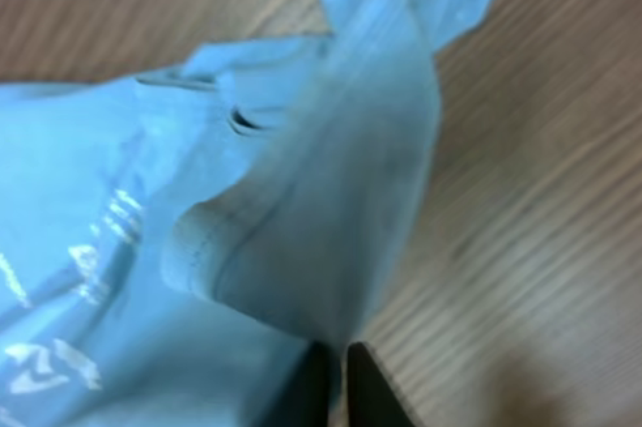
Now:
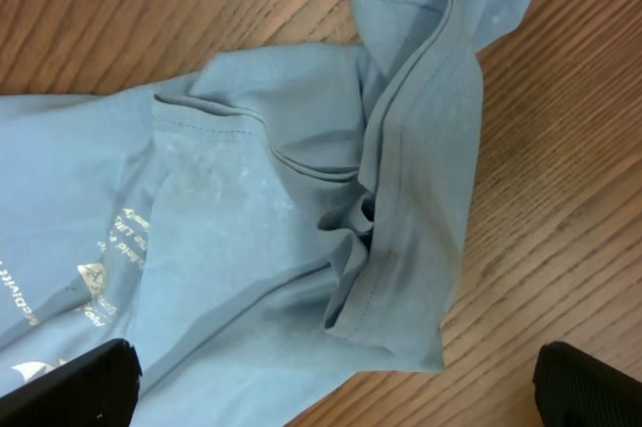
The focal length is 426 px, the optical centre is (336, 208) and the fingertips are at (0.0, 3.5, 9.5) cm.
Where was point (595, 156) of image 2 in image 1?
[553, 142]
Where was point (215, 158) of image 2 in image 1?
[194, 134]
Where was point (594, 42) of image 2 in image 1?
[549, 38]
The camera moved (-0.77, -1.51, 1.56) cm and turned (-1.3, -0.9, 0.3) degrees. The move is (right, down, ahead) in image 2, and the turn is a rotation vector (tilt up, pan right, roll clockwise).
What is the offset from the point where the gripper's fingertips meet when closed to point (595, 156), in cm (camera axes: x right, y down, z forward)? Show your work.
Same point in image 1: (553, 142)
Lens distortion: small
With the camera's turn undone = (553, 142) rotated by (1.3, 0.9, -0.3) degrees = (562, 130)
Parallax in x = 562 − 595 = -33 px
Pixels from centre = 562 − 336 = 226 px
Depth = (focal length × move right − pixels from centre × move ahead) ÷ parallax = (426 × (-0.77) − 226 × 1.56) ÷ (-33) = (-328.02 − 352.56) ÷ (-33) = -680.58 ÷ (-33) = 20.6 cm
Right of the camera ≈ 12.7 cm
Down from the camera ≈ -2.6 cm
Offset = (right, down, depth) − fingertips = (12.7, -2.6, 20.6) − (0.0, 3.5, 9.5) = (12.7, -6.1, 11.1) cm
Between the fingers? no
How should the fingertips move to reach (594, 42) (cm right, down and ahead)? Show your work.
Same point in image 1: (549, 38)
Lens distortion: small
With the camera's turn undone = (549, 38) rotated by (1.3, 0.9, -0.3) degrees = (559, 24)
Parallax in x = 559 − 594 = -35 px
Pixels from centre = 559 − 336 = 223 px
Depth = (focal length × move right − pixels from centre × move ahead) ÷ parallax = (426 × (-0.77) − 223 × 1.56) ÷ (-35) = (-328.02 − 347.88) ÷ (-35) = -675.9 ÷ (-35) = 19.3 cm
Right of the camera = (x − centre x) × depth ÷ focal length = (594 − 336) × 19.3 ÷ 426 = 11.7 cm
Down from the camera = (y − centre y) × depth ÷ focal length = (42 − 208) × 19.3 ÷ 426 = -7.5 cm
Offset = (right, down, depth) − fingertips = (11.7, -7.5, 19.3) − (0.0, 3.5, 9.5) = (11.7, -11.0, 9.8) cm
Between the fingers? no
